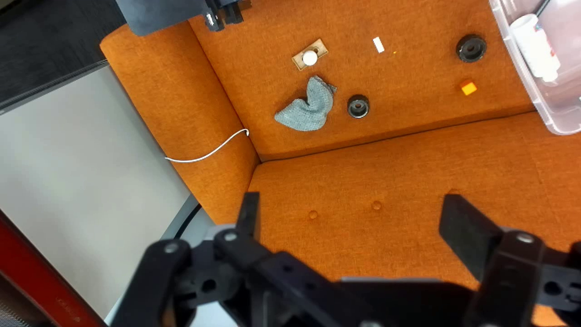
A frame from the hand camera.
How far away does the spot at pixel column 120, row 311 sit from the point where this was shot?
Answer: approximately 8.2 cm
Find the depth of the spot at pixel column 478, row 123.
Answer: approximately 89.9 cm
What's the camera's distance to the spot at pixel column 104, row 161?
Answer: approximately 87.7 cm
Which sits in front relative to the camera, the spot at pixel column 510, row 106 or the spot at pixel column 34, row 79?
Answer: the spot at pixel column 510, row 106
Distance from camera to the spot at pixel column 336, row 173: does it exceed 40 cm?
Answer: yes
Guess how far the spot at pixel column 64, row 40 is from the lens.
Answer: approximately 173.1 cm
